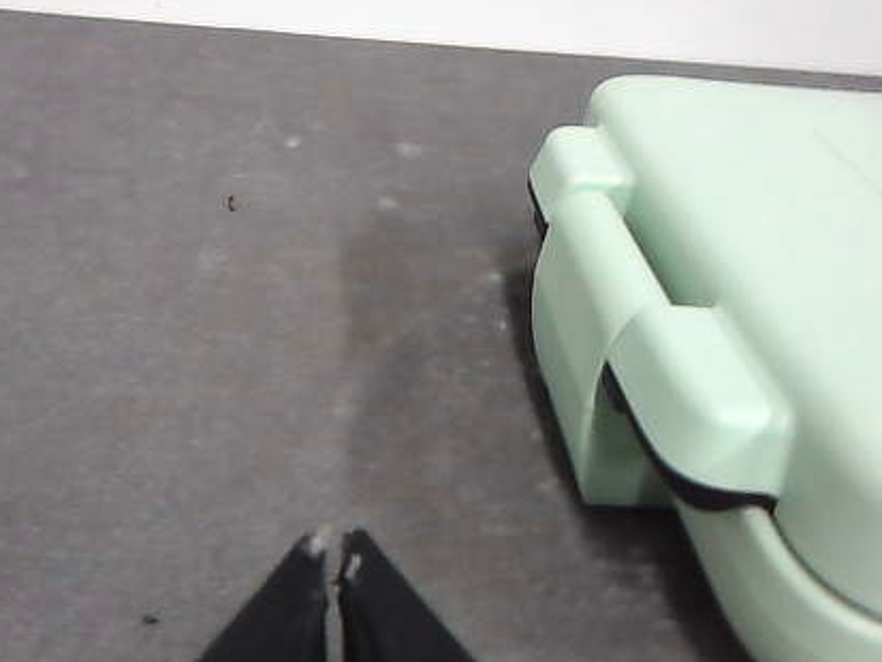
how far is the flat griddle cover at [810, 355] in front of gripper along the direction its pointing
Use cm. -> 10.8 centimetres along the approach axis.
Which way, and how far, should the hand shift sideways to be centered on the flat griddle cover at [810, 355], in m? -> 0.111 metres to the right, roughly.
